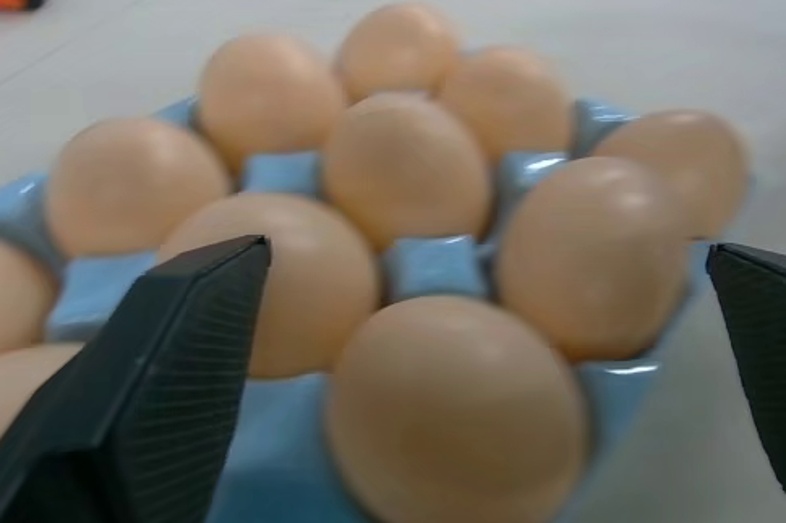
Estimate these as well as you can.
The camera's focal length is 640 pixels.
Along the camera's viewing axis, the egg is 8.9 cm out.
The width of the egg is 4.1 cm.
